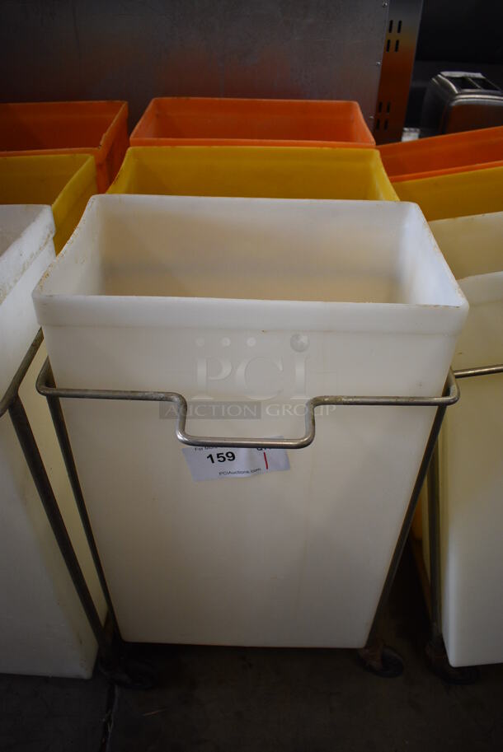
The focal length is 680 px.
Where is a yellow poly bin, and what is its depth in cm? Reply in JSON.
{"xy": [254, 171], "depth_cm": 99.6}
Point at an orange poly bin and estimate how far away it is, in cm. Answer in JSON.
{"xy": [251, 123], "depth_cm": 121.3}
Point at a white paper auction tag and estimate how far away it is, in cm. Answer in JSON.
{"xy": [233, 462], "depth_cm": 73.9}
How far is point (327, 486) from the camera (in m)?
0.767
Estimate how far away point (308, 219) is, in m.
0.825
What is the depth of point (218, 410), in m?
0.693
